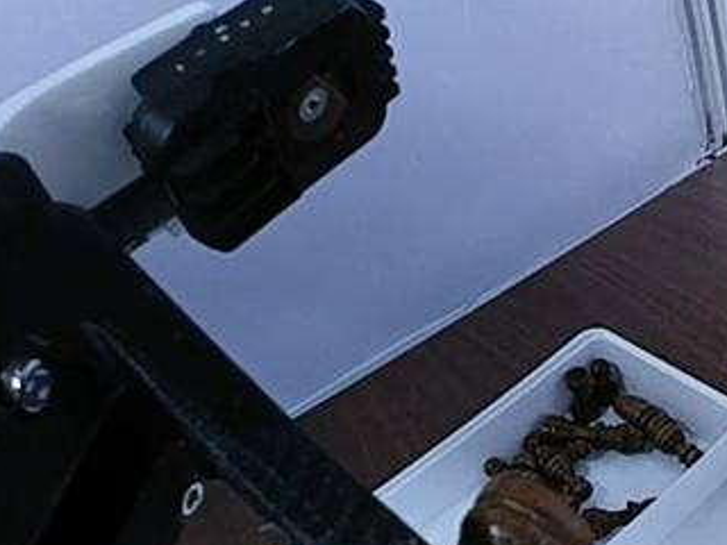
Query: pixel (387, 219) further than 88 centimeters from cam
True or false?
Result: false
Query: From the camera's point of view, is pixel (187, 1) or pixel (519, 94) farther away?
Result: pixel (519, 94)
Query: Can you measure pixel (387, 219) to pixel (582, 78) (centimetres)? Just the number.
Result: 19.5
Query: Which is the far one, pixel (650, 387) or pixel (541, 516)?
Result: pixel (650, 387)
